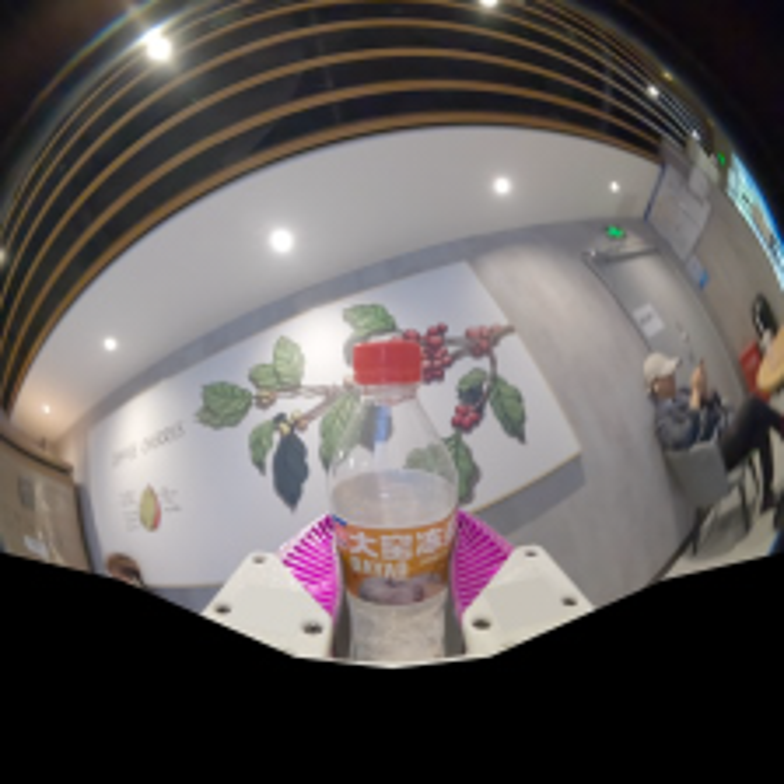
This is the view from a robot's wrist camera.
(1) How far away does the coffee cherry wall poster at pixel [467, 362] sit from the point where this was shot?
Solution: about 55.1in
